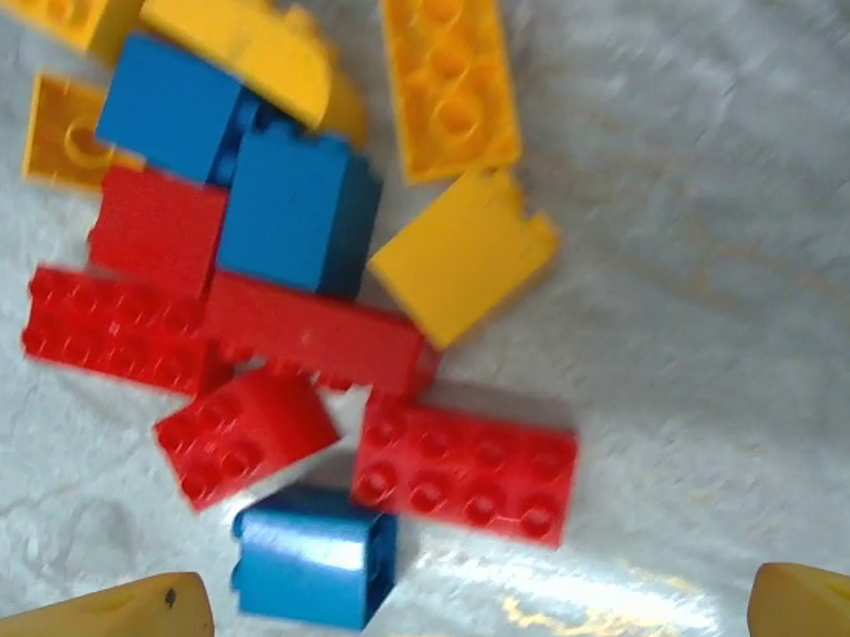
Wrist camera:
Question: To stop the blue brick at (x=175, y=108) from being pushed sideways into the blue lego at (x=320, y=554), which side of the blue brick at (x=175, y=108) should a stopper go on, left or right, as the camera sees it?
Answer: right

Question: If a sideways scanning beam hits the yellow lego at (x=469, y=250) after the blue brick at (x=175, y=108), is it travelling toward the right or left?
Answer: right

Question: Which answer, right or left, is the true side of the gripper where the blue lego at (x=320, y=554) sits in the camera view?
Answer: left

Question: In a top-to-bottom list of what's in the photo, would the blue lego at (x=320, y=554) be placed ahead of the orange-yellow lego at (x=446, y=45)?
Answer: no

